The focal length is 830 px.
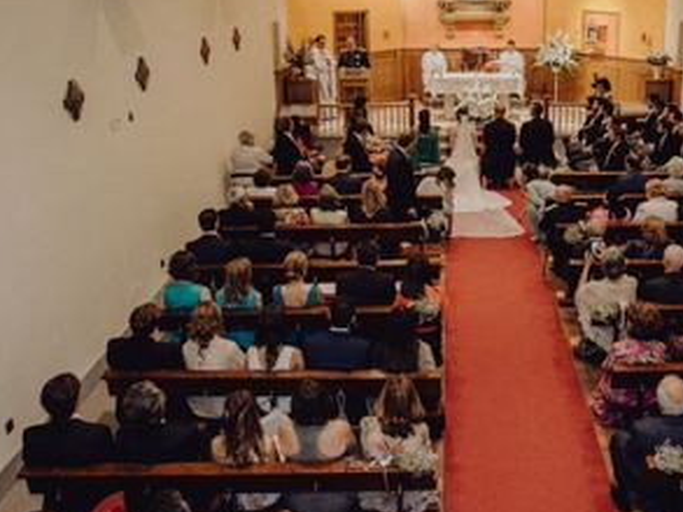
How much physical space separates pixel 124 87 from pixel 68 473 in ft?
13.7

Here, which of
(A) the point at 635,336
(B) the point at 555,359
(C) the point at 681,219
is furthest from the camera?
(C) the point at 681,219

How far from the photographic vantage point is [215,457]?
14.2 ft

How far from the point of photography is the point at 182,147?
918cm

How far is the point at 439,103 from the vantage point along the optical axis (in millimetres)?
16156

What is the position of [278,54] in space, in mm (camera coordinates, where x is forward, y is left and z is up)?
(13717, 984, 3304)

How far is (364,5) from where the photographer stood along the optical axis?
17395 millimetres

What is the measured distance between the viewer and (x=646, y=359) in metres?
4.95

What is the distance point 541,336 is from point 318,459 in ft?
10.8

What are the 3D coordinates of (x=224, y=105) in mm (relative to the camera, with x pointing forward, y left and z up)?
(10775, 1425, 1916)

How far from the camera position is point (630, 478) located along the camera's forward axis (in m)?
4.52

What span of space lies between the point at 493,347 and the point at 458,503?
2124mm

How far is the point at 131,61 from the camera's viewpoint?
7717mm

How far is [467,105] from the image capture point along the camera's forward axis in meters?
14.5

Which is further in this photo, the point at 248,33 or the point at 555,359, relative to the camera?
the point at 248,33

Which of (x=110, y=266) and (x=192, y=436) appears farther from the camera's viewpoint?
(x=110, y=266)

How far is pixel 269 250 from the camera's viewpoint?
23.4ft

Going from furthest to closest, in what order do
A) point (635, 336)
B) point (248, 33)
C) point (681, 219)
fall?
point (248, 33) → point (681, 219) → point (635, 336)

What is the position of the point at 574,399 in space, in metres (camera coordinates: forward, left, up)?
(6.06, -1.73, -1.06)

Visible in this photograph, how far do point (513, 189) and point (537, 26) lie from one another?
23.8 ft

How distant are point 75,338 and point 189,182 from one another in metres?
3.14

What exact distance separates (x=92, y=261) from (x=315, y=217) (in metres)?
1.98

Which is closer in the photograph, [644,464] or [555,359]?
[644,464]
